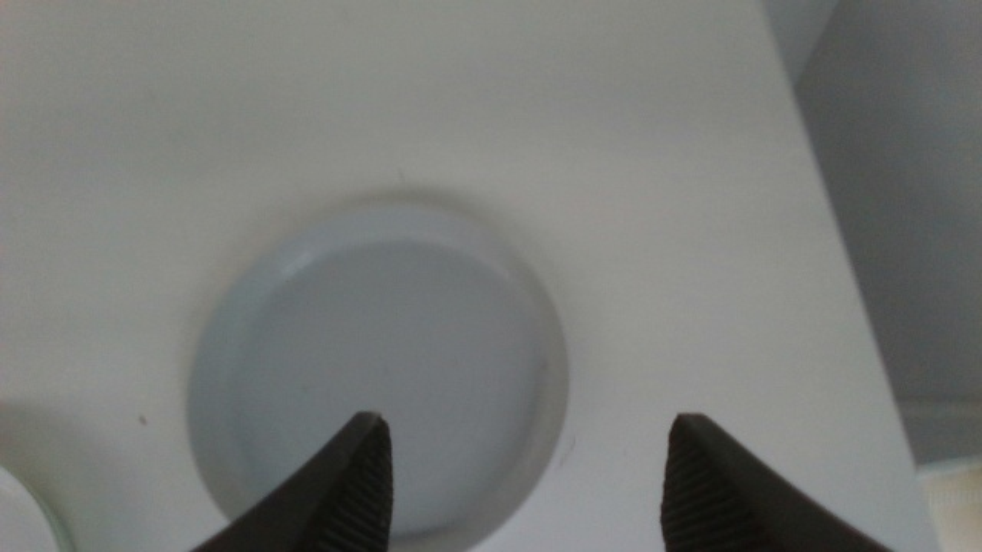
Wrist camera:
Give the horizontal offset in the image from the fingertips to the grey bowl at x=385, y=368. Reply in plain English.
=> Looks like 62mm left.
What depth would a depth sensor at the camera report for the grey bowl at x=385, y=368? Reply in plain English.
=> The grey bowl at x=385, y=368 sits about 357mm away.
